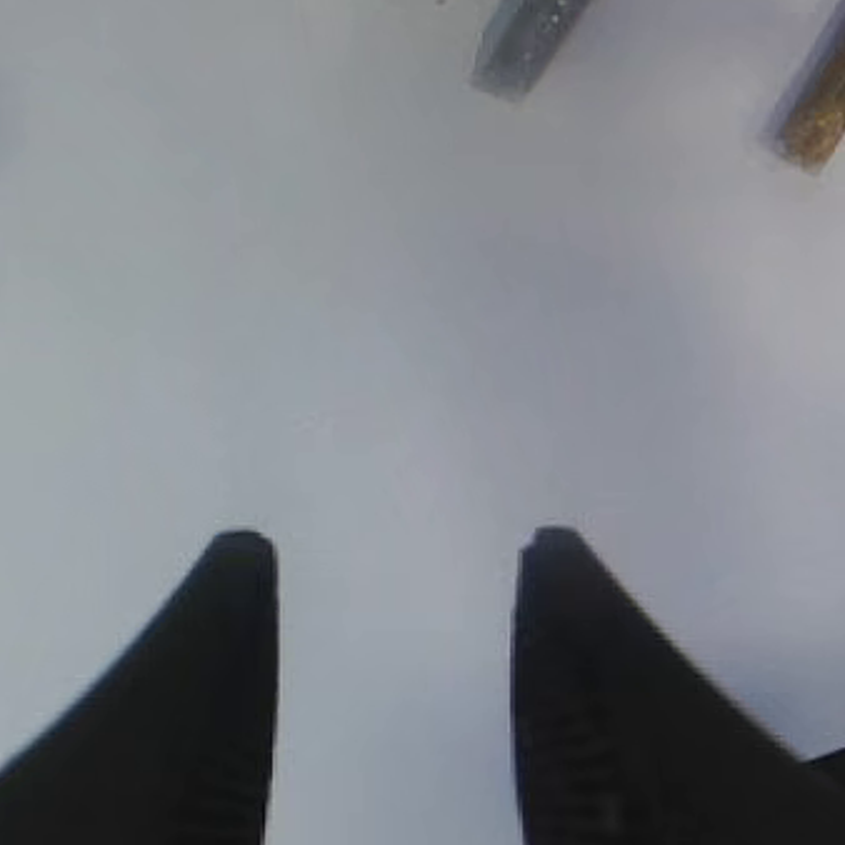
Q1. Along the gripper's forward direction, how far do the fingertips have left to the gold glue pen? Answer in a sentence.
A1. In the pointing direction, the distance still to close between the jaws and the gold glue pen is 233 mm.

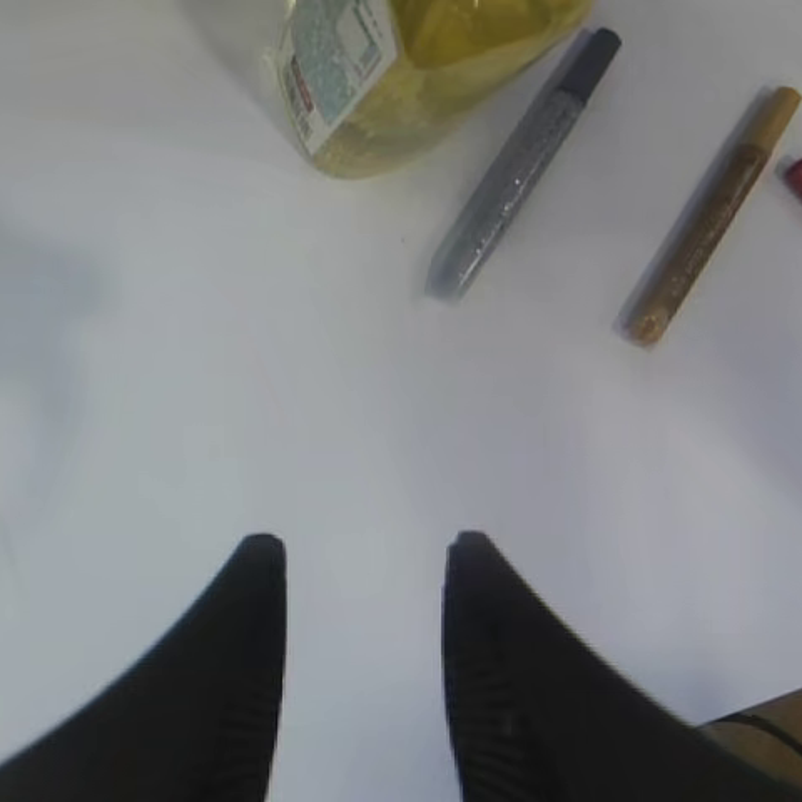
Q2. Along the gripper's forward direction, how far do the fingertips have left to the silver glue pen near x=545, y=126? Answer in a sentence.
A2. In the pointing direction, the distance still to close between the jaws and the silver glue pen near x=545, y=126 is 244 mm.

